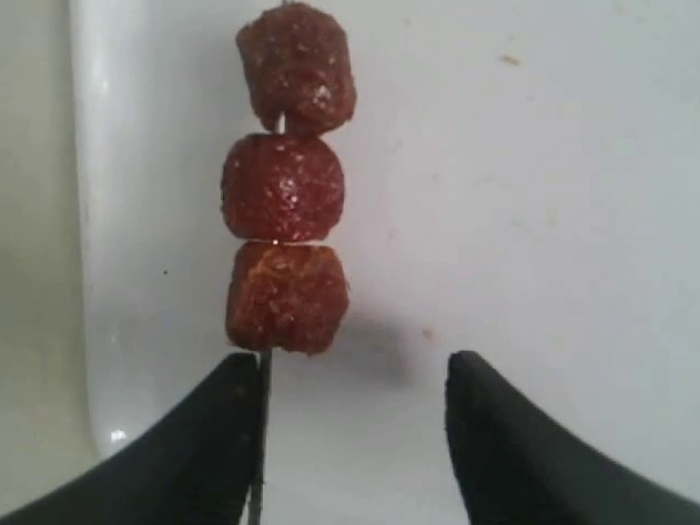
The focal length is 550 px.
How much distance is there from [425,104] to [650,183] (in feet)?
0.165

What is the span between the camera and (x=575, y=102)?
0.114 metres

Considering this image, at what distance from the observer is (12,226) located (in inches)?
7.47

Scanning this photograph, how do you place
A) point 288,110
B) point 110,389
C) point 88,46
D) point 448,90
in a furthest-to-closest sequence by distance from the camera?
point 110,389, point 88,46, point 448,90, point 288,110

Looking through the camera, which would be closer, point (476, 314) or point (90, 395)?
point (476, 314)

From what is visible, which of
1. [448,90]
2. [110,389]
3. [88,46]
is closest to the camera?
[448,90]

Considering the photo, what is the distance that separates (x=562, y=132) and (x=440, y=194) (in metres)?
0.029

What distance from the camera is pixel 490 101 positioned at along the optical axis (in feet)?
0.394

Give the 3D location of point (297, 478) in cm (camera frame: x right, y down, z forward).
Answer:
(-1.5, 6.2, 16.2)

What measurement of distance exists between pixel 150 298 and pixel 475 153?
0.106 meters

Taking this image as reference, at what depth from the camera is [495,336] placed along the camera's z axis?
13.1 cm

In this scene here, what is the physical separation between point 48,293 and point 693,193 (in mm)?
191

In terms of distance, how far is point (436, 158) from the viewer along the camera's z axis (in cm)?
12.7

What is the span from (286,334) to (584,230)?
2.66 inches

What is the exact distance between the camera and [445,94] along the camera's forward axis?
123 mm

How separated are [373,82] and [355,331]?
0.063 m

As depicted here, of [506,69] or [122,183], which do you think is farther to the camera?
[122,183]

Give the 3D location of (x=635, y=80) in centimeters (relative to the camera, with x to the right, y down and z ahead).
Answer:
(5.7, -3.7, 11.0)

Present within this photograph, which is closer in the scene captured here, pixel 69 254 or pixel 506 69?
pixel 506 69

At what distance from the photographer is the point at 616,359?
0.402ft

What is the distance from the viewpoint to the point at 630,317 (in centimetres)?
12.0

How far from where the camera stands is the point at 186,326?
0.544 ft

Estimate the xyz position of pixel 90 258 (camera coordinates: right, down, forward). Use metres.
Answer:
(-0.078, -0.001, 0.166)
